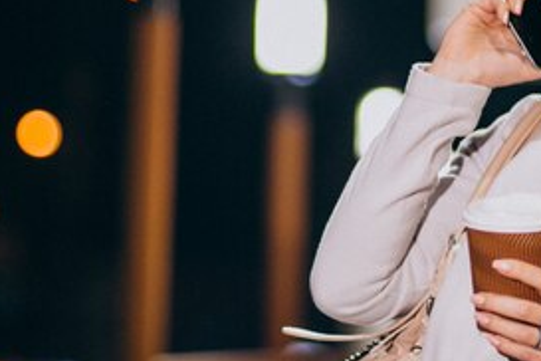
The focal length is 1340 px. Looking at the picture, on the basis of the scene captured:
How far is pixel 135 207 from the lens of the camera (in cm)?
893

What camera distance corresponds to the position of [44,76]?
4384cm

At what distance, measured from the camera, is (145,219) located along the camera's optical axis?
8.89 m

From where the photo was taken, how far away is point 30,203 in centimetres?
4346

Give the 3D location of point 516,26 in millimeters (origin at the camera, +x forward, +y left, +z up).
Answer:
(2697, -499, 311)

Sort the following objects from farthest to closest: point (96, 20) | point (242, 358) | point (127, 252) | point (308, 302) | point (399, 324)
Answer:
point (96, 20) → point (308, 302) → point (242, 358) → point (127, 252) → point (399, 324)

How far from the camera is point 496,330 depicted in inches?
81.6

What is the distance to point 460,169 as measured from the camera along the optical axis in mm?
2831

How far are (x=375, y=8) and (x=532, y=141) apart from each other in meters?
14.3

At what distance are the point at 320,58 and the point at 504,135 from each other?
10.1m

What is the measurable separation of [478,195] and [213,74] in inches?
1305

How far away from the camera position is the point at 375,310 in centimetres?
269

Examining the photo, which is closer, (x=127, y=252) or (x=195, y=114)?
(x=127, y=252)

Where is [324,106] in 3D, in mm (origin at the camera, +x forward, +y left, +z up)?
(27224, -1090, 1513)

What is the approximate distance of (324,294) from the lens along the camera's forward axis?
2.65 meters

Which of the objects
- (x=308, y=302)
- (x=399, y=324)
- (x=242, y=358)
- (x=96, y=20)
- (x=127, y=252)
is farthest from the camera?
(x=96, y=20)

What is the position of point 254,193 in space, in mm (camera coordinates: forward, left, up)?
(37214, 438, -352)

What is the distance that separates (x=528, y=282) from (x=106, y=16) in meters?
41.1

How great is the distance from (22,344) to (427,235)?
34.7 meters

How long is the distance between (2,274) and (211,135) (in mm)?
6703

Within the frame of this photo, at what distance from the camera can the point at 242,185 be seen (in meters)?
37.4

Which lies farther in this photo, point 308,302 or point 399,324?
point 308,302

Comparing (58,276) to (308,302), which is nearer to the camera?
(308,302)
